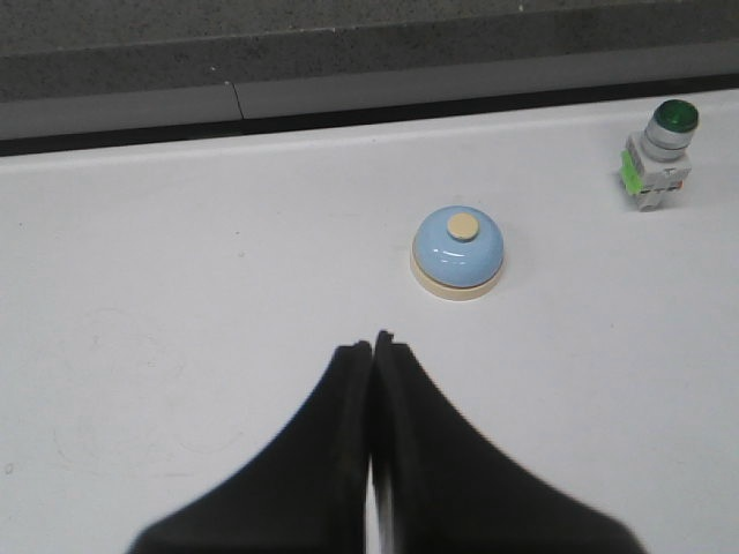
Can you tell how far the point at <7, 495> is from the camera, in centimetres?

31.7 centimetres

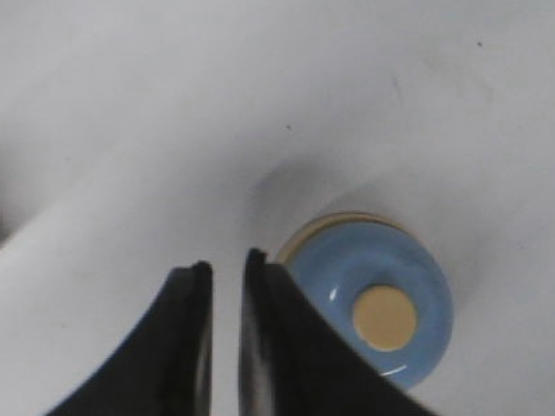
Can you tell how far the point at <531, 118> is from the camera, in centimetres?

25.7 centimetres

